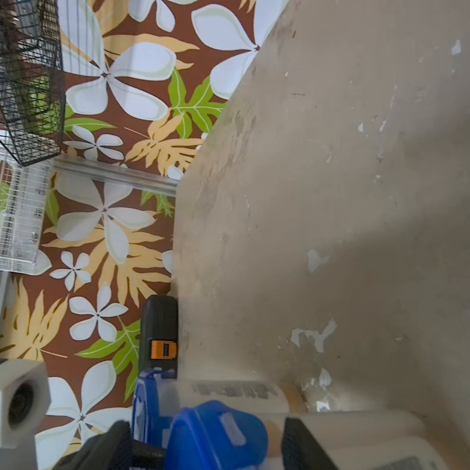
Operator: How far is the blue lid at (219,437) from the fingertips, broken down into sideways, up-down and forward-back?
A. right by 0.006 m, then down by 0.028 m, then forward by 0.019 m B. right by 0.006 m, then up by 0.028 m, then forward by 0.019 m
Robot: A
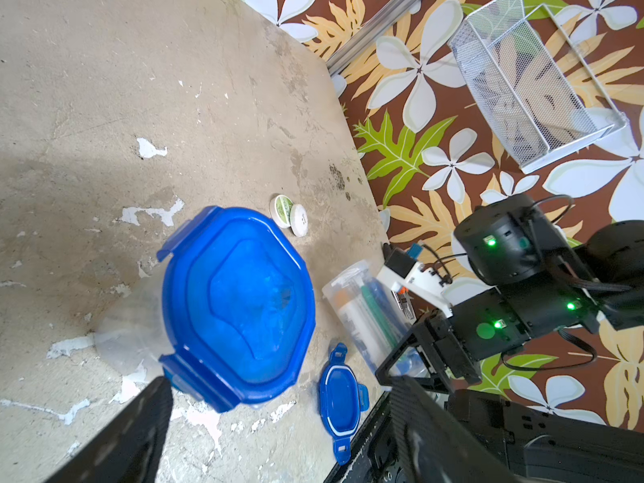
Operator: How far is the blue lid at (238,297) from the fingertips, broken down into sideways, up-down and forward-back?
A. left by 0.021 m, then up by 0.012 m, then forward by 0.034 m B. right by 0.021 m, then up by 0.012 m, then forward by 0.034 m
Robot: A
